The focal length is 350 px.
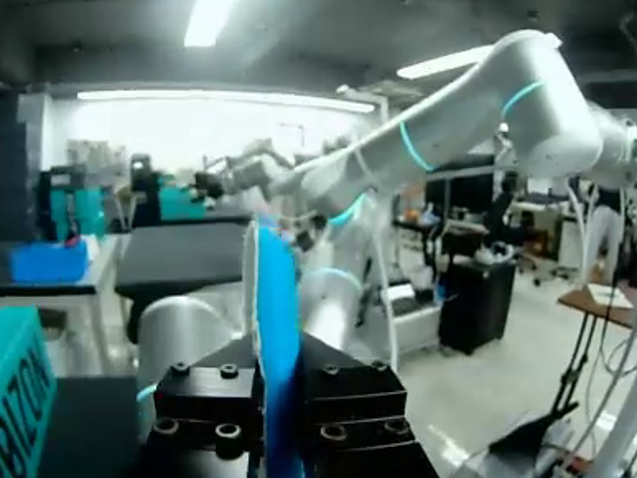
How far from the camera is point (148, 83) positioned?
3.95 metres

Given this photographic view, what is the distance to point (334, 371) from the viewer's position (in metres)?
0.09

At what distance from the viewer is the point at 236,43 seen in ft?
13.23

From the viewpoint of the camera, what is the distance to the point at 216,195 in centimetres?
140.6

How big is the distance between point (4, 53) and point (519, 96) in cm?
499.4

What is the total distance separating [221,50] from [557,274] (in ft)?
17.48

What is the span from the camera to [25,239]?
121.1 cm

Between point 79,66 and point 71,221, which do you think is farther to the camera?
point 79,66

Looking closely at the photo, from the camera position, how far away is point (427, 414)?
148.7cm

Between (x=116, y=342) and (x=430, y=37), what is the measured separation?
4.26 metres

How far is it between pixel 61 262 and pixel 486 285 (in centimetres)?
219.3

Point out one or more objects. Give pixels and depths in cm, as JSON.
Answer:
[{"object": "insole", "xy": [277, 365], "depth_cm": 10.2}]

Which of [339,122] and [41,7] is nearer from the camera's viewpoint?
[41,7]

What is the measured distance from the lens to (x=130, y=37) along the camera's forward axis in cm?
342.8

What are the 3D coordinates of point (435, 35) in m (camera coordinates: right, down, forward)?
(1.428, -2.299, 3.386)

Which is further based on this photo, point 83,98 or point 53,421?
point 83,98

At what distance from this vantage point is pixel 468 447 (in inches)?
48.03

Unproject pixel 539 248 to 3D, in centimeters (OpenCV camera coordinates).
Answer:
(277.5, 16.8, 374.1)
